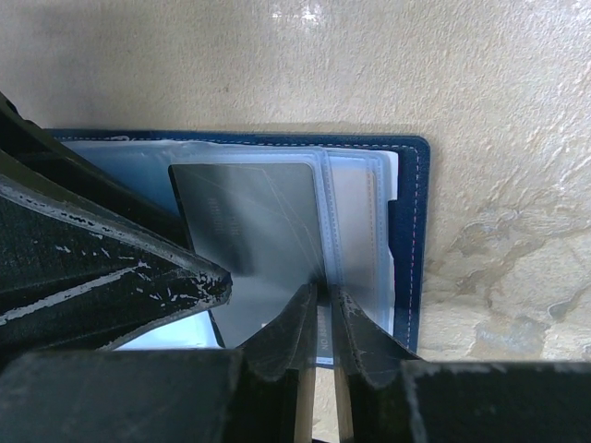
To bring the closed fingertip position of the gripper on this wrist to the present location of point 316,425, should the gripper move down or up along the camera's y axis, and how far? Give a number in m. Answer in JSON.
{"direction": "down", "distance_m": 0.074}

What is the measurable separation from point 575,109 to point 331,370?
138mm

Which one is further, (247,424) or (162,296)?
(162,296)

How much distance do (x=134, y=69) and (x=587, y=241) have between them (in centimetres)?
16.6

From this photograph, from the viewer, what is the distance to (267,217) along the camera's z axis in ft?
0.485

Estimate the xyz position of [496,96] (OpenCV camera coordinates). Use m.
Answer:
(0.059, -0.037, 0.113)

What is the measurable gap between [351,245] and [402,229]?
0.019 metres

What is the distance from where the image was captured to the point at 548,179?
11.7 centimetres

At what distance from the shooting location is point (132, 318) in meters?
0.133

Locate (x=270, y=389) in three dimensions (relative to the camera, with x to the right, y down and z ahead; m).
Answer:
(-0.003, 0.018, 0.042)

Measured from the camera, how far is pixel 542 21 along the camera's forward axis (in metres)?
0.102

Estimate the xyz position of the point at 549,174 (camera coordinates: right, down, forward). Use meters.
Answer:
(0.078, -0.014, 0.116)

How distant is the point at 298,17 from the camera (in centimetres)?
12.3

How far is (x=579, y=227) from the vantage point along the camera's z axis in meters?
0.119

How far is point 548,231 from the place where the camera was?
12.3cm

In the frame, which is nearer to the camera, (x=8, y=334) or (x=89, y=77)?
(x=8, y=334)

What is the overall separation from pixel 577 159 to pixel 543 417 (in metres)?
0.111

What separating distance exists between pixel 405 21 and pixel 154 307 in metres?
0.118

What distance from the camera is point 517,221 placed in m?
0.125

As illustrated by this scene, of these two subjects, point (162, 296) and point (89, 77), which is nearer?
point (162, 296)

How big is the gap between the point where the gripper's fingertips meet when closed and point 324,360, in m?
0.039

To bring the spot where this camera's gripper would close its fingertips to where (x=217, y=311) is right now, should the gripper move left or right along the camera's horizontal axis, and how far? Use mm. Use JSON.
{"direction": "left", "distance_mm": 44}

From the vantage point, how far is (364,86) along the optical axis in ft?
0.410

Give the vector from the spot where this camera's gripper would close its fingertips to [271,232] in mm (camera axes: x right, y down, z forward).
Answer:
(-19, -24, 2)

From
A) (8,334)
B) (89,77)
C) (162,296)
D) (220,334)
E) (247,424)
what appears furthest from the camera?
(220,334)

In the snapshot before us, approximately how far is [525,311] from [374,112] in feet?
0.292

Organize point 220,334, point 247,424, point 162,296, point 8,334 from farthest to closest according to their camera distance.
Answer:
point 220,334 > point 162,296 > point 8,334 > point 247,424
